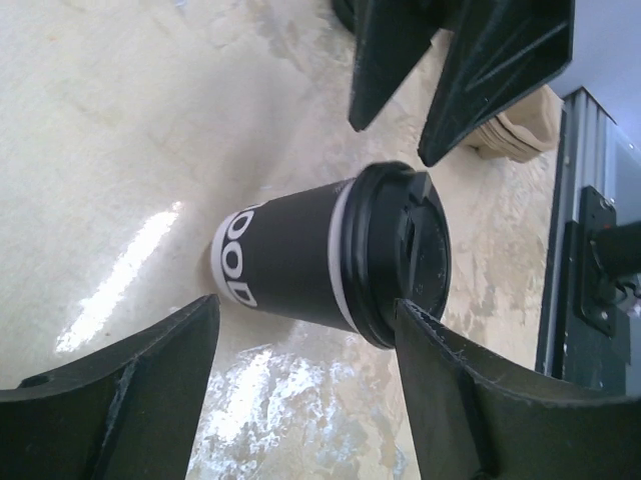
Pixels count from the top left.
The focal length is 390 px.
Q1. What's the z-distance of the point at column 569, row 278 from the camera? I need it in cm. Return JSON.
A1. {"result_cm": 46.5}

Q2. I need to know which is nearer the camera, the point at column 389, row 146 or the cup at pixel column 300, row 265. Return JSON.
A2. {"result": "cup at pixel column 300, row 265"}

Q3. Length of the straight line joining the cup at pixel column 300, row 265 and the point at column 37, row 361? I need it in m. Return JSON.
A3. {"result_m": 0.146}

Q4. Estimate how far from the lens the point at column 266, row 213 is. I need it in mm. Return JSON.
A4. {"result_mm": 207}

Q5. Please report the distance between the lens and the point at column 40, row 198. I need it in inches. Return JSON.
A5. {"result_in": 8.5}

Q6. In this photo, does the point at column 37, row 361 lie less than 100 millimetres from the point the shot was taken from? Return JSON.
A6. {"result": false}

